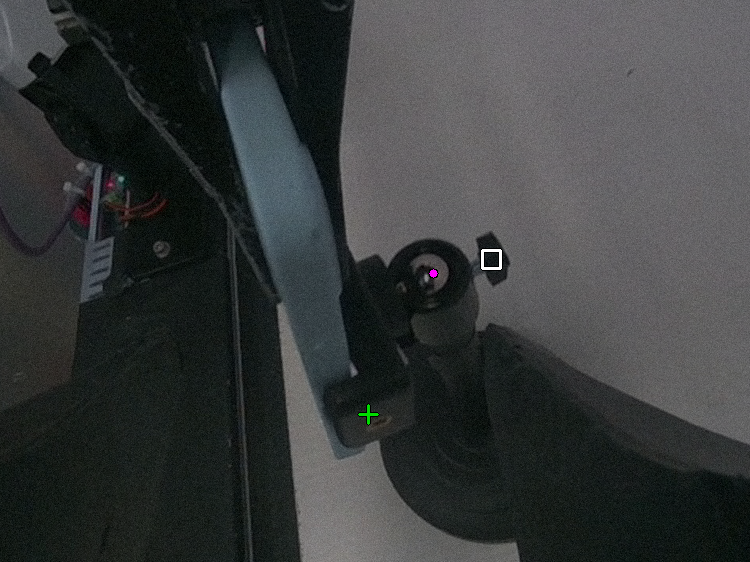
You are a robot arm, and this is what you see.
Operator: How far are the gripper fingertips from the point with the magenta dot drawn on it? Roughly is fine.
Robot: 6 centimetres
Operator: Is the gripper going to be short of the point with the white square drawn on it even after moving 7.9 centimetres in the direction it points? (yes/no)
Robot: no
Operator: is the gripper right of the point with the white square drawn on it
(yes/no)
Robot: no
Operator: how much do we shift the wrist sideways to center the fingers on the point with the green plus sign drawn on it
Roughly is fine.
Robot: 1 centimetre right
